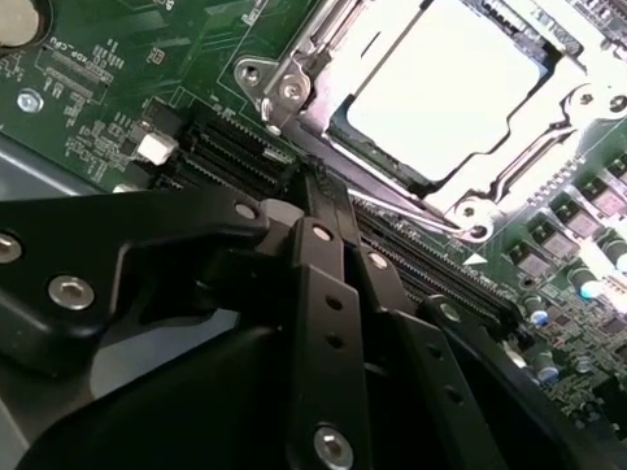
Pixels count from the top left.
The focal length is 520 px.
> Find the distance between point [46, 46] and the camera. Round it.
6 in from the camera.
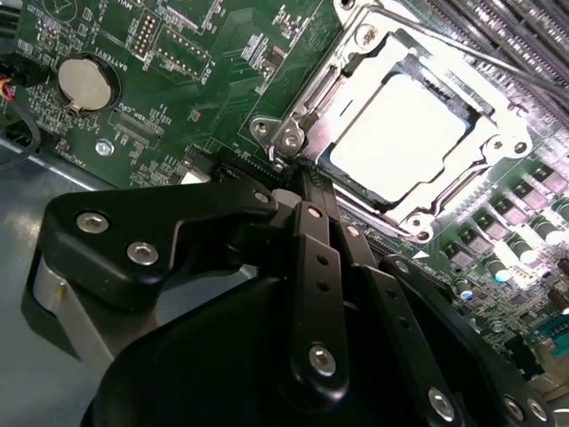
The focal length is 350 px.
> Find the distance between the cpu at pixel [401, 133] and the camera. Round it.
6 in from the camera.
